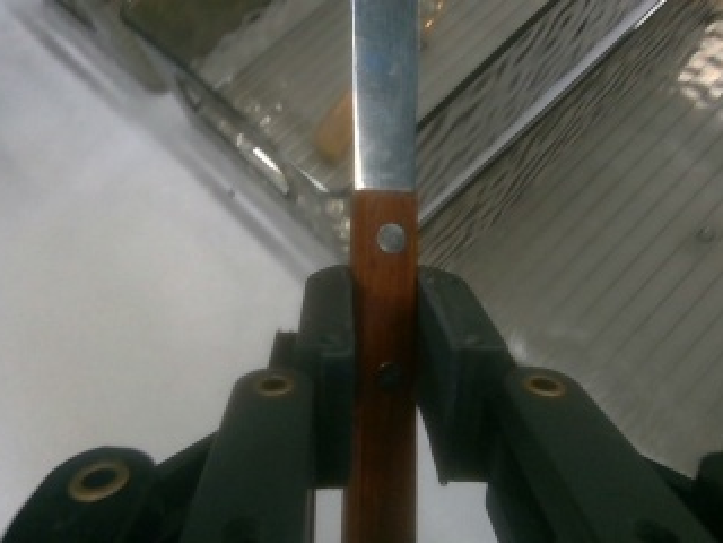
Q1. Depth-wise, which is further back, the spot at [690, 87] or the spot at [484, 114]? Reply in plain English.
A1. Looks like the spot at [690, 87].

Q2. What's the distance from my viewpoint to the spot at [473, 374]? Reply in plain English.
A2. 2.9 in or so.

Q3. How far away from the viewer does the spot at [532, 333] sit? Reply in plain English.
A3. Around 9.1 in.

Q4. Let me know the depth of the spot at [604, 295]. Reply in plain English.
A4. Close to 9.2 in.

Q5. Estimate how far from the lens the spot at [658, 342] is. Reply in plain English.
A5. Maybe 8.9 in.

